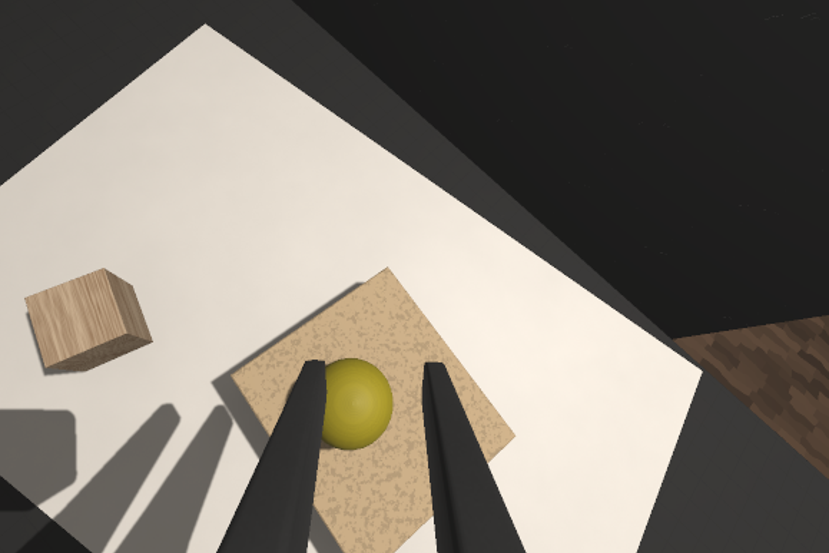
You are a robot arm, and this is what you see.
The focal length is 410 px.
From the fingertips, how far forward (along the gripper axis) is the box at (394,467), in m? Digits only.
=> 0.059
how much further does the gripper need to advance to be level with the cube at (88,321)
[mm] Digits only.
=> 96
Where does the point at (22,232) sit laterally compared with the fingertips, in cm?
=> left 22.8
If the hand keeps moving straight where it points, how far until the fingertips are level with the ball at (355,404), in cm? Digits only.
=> 5.2
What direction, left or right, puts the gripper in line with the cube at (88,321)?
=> left
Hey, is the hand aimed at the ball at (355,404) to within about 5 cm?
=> no
